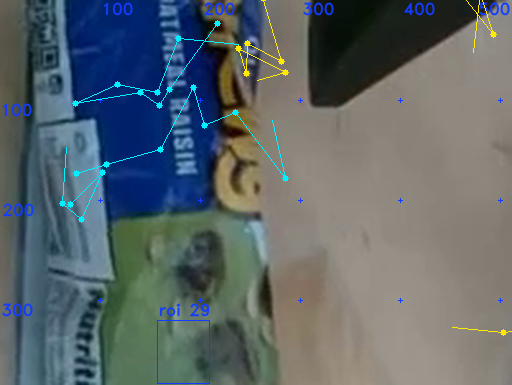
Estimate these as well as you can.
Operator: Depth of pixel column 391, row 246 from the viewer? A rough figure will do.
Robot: 126 millimeters.
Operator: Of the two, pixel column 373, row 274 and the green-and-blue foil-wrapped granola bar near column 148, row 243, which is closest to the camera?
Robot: The green-and-blue foil-wrapped granola bar near column 148, row 243.
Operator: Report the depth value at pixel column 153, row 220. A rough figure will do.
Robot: 96 millimeters.
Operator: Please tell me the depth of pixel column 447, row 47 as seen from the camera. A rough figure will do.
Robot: 128 millimeters.
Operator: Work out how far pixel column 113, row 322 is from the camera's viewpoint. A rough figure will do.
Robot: 97 millimeters.
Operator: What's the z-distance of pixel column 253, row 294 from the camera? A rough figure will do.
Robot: 100 millimeters.
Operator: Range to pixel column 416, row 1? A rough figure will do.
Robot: 77 millimeters.
